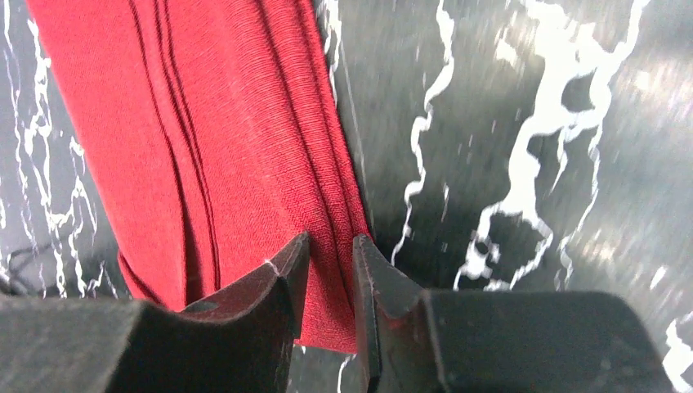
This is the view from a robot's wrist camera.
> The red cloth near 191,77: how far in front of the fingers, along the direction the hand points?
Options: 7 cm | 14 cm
7 cm
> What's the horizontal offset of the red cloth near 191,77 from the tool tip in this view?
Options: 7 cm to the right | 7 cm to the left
7 cm to the left
